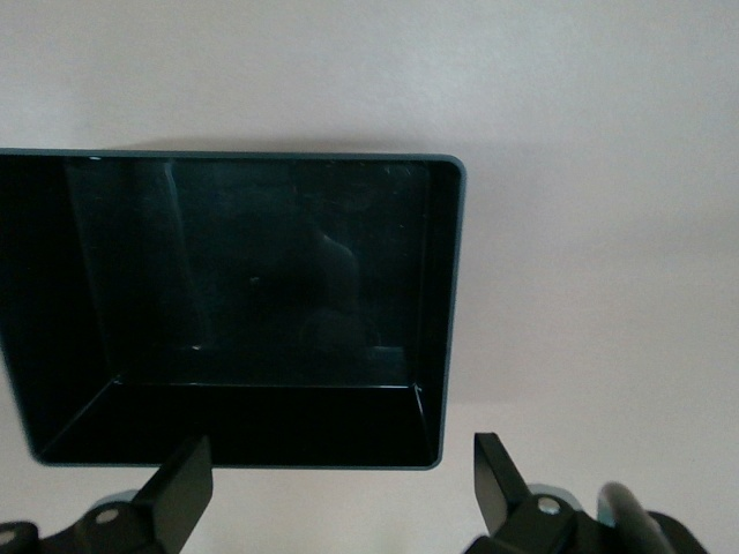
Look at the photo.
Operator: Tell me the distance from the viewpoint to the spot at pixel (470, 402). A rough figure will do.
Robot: 0.45 m
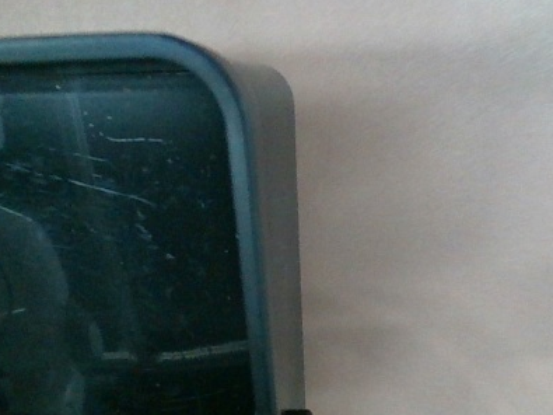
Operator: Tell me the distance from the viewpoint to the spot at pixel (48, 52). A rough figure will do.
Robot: 0.10 m
